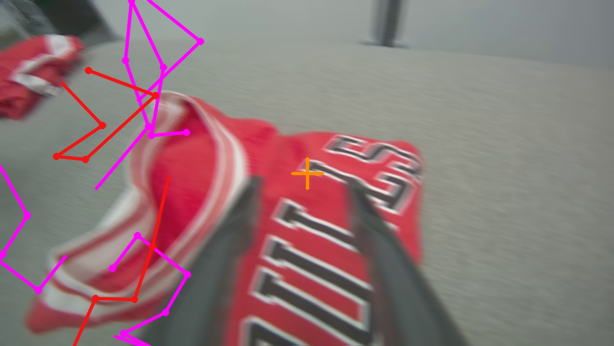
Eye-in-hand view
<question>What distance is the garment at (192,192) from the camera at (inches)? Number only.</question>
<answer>5.9</answer>
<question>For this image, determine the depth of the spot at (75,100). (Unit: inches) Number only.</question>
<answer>12.6</answer>
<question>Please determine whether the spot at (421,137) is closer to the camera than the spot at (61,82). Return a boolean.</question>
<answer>True</answer>
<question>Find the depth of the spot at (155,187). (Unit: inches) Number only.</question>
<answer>6.1</answer>
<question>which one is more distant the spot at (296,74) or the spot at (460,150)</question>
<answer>spot at (296,74)</answer>
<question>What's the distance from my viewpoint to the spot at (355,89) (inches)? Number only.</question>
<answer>9.9</answer>
